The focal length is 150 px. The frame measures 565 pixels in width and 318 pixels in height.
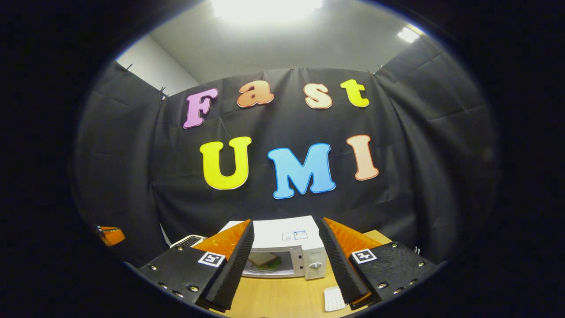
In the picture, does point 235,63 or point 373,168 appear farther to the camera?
point 235,63

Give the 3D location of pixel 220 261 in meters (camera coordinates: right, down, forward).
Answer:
(-0.041, 0.072, 0.061)

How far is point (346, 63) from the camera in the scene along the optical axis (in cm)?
156.3

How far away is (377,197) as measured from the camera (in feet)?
2.309

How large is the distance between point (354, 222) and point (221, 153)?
896 millimetres

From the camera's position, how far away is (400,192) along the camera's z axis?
0.674 meters

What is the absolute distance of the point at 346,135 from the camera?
0.776 m

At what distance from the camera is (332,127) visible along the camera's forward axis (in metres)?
0.778

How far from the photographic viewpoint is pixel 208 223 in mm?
683

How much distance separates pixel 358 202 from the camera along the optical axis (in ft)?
2.337

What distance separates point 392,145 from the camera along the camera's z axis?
73.4 cm

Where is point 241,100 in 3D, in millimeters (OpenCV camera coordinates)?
(-263, -431, 769)

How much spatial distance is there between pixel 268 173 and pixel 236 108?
1.583 ft

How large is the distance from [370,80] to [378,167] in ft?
2.630

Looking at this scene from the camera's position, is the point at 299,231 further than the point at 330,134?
No

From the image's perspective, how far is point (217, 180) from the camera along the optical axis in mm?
714

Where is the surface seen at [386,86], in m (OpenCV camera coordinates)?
(0.790, -0.658, 0.700)

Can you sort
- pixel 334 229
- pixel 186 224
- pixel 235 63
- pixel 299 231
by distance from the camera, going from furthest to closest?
1. pixel 235 63
2. pixel 186 224
3. pixel 299 231
4. pixel 334 229

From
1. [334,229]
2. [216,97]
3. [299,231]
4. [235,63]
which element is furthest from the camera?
[235,63]

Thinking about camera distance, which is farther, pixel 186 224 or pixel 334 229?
pixel 186 224

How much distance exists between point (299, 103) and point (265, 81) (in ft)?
0.968

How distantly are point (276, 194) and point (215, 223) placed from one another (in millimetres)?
428

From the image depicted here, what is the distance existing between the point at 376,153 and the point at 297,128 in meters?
0.535
